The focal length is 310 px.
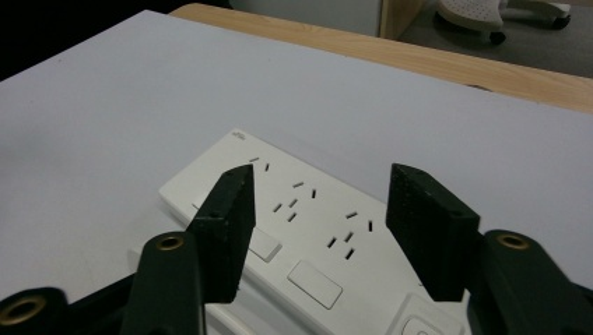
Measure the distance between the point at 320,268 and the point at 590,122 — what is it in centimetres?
27.3

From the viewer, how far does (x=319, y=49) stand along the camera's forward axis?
0.385 metres

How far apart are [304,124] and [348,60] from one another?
122 millimetres

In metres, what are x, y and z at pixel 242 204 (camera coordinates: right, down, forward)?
(-0.016, 0.011, 0.090)

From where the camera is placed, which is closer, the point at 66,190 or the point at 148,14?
the point at 66,190

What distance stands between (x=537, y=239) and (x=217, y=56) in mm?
387

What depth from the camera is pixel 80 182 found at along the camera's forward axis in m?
0.275

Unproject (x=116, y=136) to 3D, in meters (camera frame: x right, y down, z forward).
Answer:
(-0.186, -0.032, 0.315)

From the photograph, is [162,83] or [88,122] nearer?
[88,122]

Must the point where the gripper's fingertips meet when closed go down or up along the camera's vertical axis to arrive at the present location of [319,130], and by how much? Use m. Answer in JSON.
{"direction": "up", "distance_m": 0.041}

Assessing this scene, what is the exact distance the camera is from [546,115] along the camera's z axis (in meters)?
0.271

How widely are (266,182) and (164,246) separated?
5.98 inches

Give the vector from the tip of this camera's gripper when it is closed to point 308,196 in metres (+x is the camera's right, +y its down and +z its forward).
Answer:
(0.000, 0.013, 0.096)

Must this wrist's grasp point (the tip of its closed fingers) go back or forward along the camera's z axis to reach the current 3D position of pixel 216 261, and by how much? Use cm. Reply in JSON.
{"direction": "back", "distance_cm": 3.9}

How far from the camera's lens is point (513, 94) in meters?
0.322

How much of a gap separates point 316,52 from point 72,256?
0.327 metres

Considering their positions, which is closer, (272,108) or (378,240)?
(378,240)

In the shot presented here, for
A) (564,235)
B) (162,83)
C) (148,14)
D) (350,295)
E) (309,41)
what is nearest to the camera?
(350,295)

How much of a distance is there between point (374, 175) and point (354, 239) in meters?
0.078

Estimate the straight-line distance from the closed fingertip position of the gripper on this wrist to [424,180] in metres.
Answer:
0.037

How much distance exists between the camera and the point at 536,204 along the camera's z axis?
0.704 ft

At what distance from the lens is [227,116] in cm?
31.6

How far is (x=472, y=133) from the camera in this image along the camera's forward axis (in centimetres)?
26.6

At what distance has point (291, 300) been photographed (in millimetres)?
165

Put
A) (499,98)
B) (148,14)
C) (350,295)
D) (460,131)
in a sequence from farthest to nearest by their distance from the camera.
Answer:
(148,14)
(499,98)
(460,131)
(350,295)

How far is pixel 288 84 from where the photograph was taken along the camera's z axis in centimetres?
34.2

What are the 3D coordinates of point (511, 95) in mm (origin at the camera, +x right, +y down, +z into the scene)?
(228, -76, 320)
